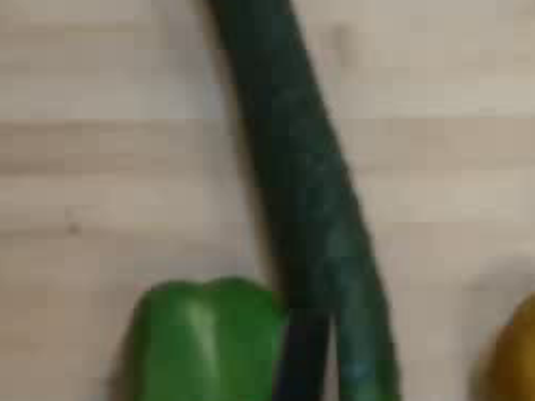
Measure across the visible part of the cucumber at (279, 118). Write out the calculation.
Physical span ≈ 3.4 cm
Opposite edges: (243, 128), (324, 106)
Apparent span = √((324 − 243)² + (128 − 106)²) = 84 px
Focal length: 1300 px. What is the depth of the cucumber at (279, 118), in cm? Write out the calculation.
Distance from the camera = focal length × physical span / apparent span = 1300 × 3.4 / 84 = 52.6 cm
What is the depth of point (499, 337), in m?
0.486
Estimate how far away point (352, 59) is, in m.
0.569
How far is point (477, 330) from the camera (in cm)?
51.6
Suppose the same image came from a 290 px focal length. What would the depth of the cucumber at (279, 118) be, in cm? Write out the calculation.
Distance from the camera = focal length × physical span / apparent span = 290 × 3.4 / 84 = 11.7 cm
